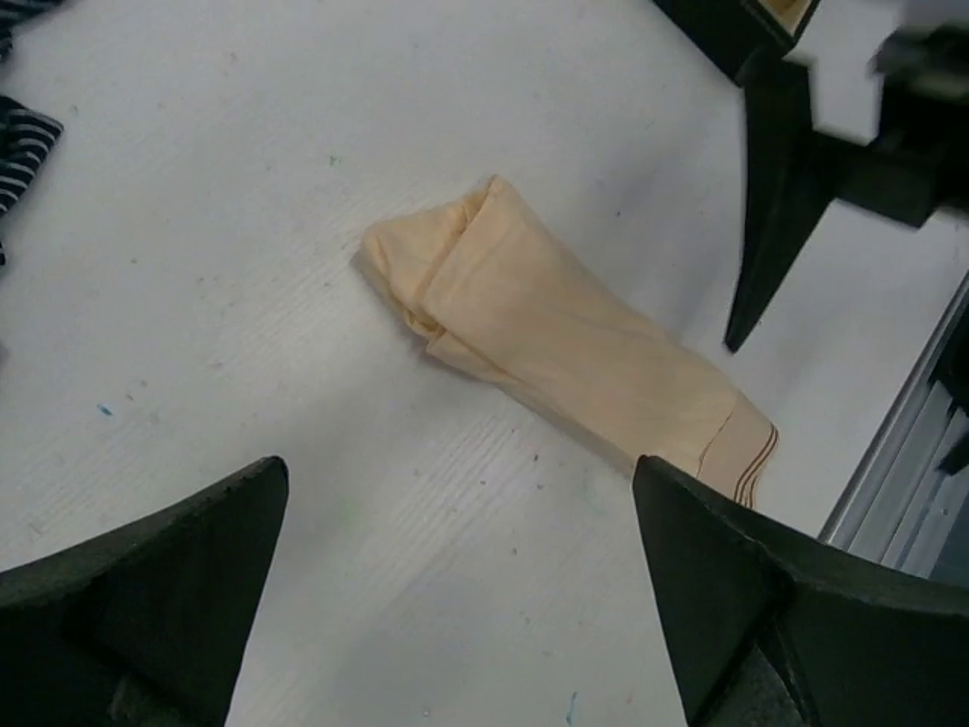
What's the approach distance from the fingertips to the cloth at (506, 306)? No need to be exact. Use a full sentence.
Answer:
The axial distance from the jaws to the cloth at (506, 306) is 15 cm.
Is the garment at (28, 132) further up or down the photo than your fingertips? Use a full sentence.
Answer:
In the photo, the garment at (28, 132) appears further up.
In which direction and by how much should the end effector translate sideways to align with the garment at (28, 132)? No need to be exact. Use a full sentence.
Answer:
The lateral offset of the garment at (28, 132) from the gripper fingertips is 19 cm left.
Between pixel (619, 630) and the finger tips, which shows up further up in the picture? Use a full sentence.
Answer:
In the picture, the finger tips appear further up.
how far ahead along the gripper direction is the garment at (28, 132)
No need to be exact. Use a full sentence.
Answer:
The remaining forward travel before the fingers are even with the garment at (28, 132) is 16 cm.
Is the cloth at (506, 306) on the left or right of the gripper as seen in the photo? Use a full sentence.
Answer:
Measured against the claw, the cloth at (506, 306) lies right.
